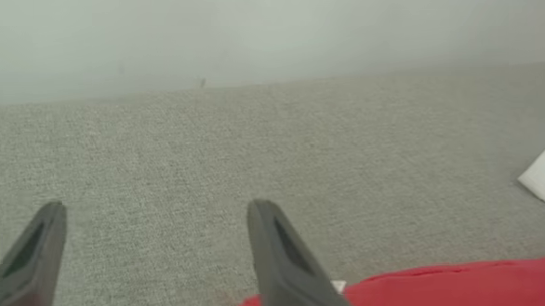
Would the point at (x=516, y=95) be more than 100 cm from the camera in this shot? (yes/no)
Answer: no
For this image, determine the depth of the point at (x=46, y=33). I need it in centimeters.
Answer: 38.3 cm
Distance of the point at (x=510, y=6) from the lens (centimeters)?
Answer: 65.6 cm
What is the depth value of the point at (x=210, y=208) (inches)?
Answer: 9.2 in
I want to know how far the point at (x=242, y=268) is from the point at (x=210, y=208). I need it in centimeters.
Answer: 4.0 cm
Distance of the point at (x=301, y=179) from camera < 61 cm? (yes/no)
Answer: yes
